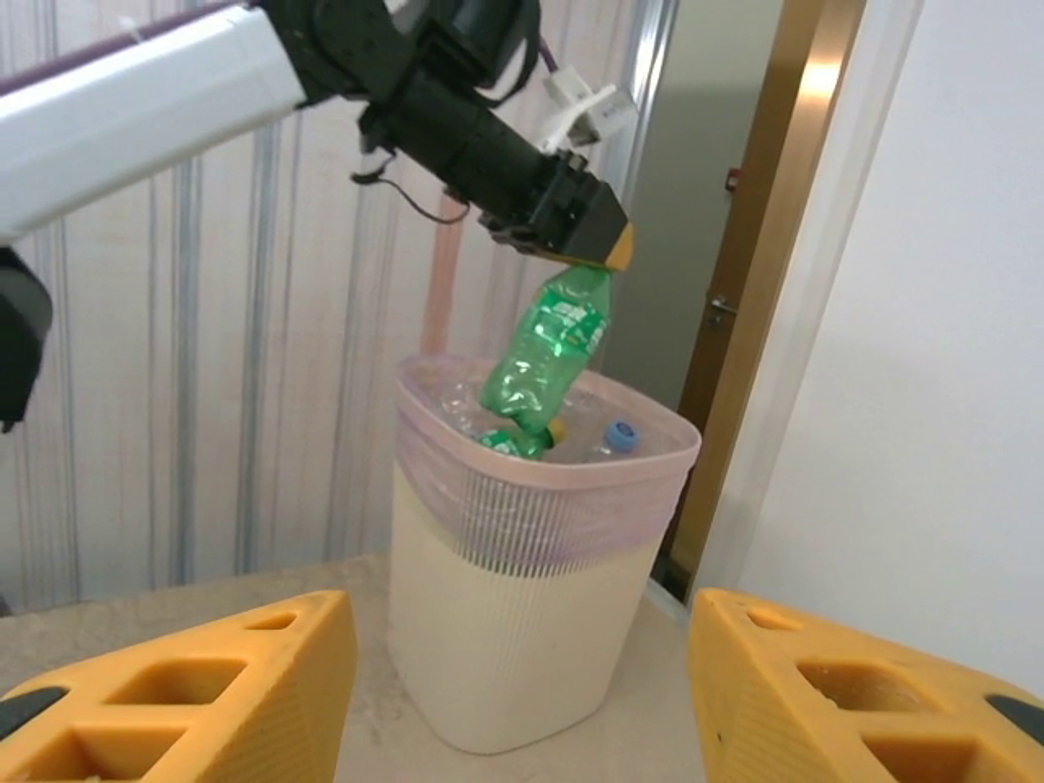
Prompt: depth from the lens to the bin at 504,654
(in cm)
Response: 53.7 centimetres

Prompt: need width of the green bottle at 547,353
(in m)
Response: 0.061 metres

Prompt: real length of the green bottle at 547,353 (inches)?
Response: 5.1 inches

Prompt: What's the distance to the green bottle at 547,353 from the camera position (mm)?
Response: 480 millimetres

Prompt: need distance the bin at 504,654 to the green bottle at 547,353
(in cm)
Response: 25.8 centimetres

